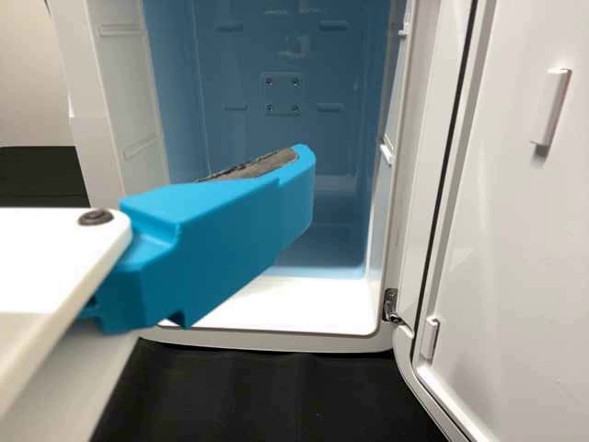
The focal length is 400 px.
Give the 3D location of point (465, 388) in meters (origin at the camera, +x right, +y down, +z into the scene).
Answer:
(0.119, 0.114, 0.277)

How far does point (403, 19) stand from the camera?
0.275m

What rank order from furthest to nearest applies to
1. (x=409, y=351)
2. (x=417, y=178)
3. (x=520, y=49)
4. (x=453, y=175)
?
(x=409, y=351)
(x=417, y=178)
(x=453, y=175)
(x=520, y=49)

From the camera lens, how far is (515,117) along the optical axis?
208 millimetres

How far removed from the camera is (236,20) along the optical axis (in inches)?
17.91

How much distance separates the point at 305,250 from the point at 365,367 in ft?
0.556

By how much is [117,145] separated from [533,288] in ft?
0.964

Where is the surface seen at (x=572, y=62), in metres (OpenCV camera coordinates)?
(0.124, -0.070, 0.178)

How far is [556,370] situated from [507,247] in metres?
0.067

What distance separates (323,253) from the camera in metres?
0.486

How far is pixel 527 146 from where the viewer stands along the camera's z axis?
8.04 inches

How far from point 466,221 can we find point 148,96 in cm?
27.6

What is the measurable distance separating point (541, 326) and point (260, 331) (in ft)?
0.759

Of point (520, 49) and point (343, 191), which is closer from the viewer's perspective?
point (520, 49)

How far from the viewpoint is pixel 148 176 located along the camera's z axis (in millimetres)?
357

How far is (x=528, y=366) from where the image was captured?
224mm

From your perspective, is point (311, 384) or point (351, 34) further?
point (351, 34)

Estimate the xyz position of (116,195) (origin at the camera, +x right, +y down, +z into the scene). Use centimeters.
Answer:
(-14.0, -2.1, 32.4)

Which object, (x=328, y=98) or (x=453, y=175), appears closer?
(x=453, y=175)

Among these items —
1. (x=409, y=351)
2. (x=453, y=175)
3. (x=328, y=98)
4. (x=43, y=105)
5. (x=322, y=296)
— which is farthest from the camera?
(x=43, y=105)

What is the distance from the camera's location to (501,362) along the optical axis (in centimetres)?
24.3

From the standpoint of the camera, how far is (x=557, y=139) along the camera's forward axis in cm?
18.9

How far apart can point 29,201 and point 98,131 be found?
0.556 metres
